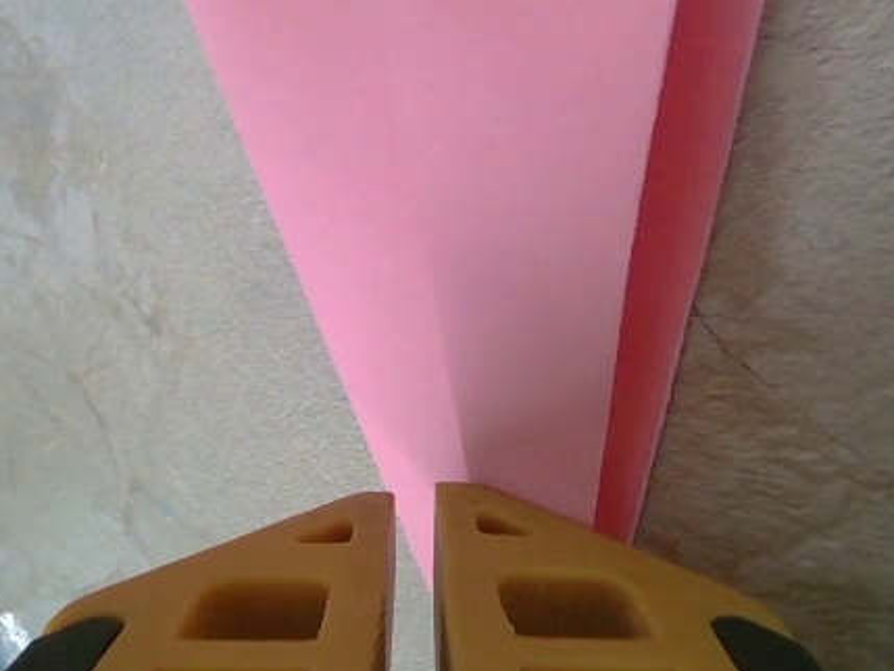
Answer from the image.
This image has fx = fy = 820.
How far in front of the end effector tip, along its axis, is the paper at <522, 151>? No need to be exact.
Close to 1 cm.
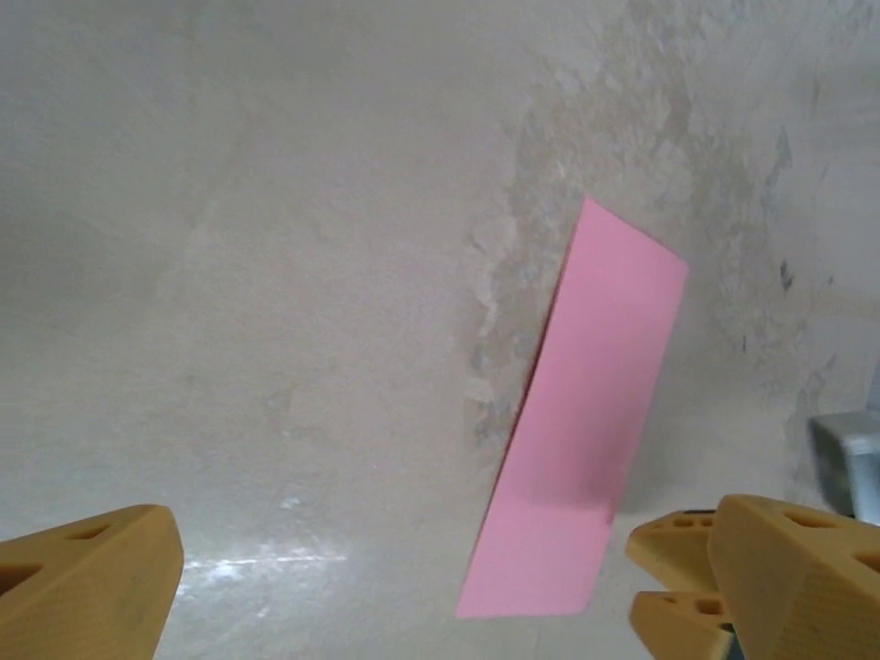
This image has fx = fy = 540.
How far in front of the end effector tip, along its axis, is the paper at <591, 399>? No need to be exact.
Close to 16 cm.
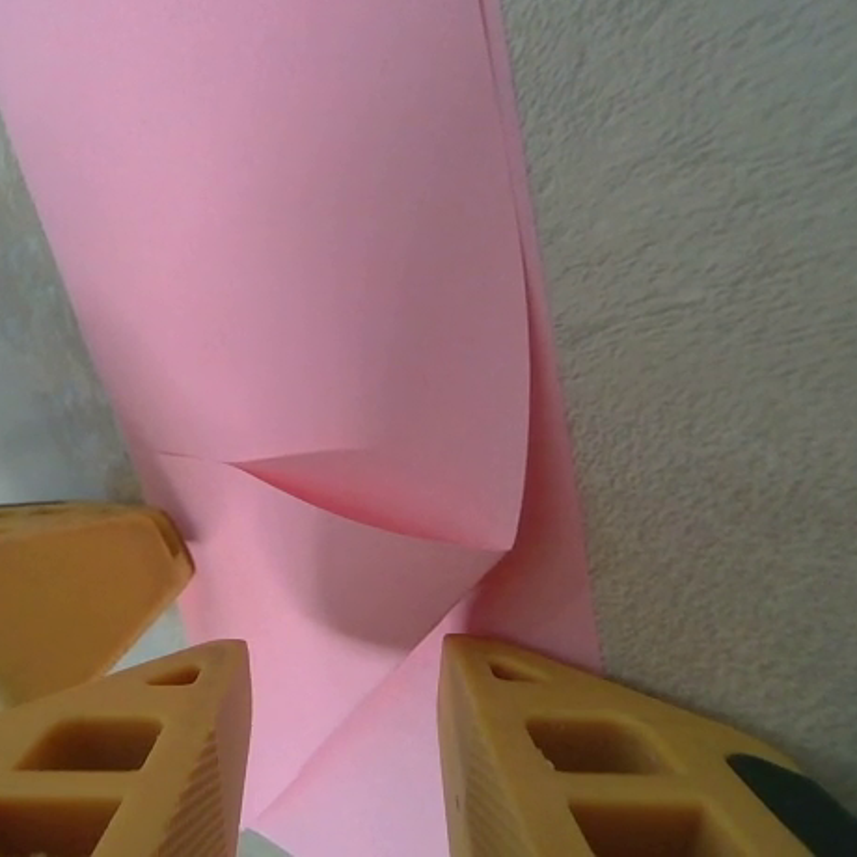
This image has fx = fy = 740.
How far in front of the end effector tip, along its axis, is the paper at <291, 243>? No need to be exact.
Close to 2 cm.
